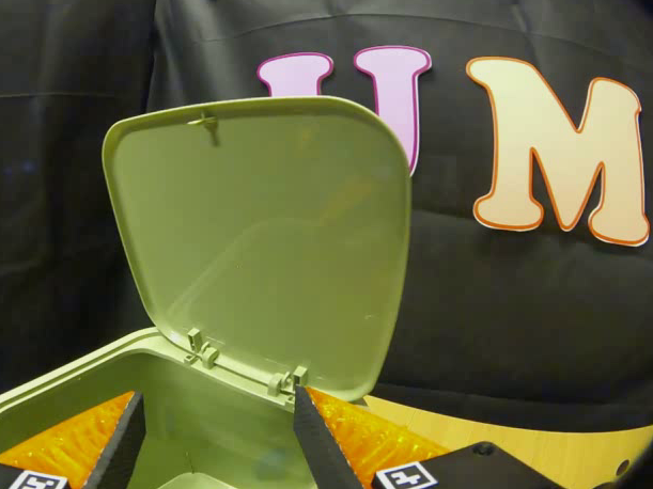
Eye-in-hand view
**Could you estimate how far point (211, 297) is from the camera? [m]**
Approximately 0.246 metres.

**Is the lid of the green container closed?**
No, the lid is standing open.

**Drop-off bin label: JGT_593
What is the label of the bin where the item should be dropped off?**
JGT_593

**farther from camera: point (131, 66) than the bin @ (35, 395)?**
Yes.

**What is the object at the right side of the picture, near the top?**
It is a cream-coloured letter M with an orange edge.

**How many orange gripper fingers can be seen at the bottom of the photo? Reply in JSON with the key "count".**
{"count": 2}

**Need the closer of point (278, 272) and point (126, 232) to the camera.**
Point (278, 272), by the look of it.

